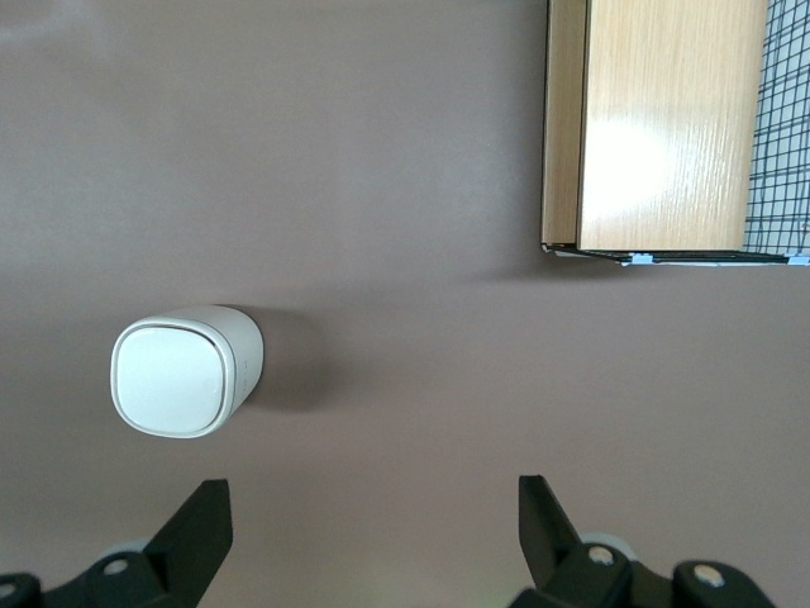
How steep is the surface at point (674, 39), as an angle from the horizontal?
About 2°.
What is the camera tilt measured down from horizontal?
About 81°.
